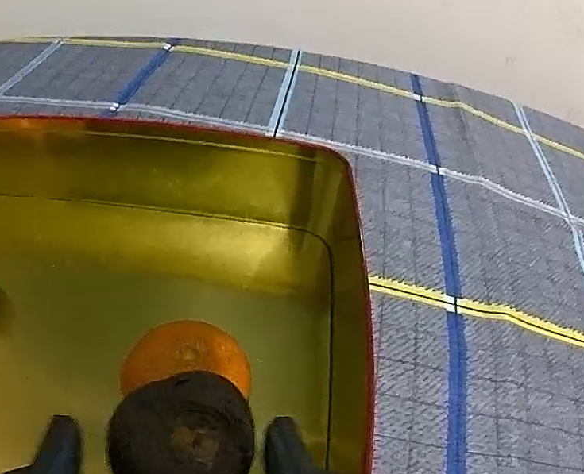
[INFO] the dark fruit at (180, 441)-the gold tray at (95, 163) closer to camera: the dark fruit
[INFO] pixel (264, 119) z distance from camera: 31.4 cm
[INFO] pixel (151, 429) z distance from camera: 9.8 cm
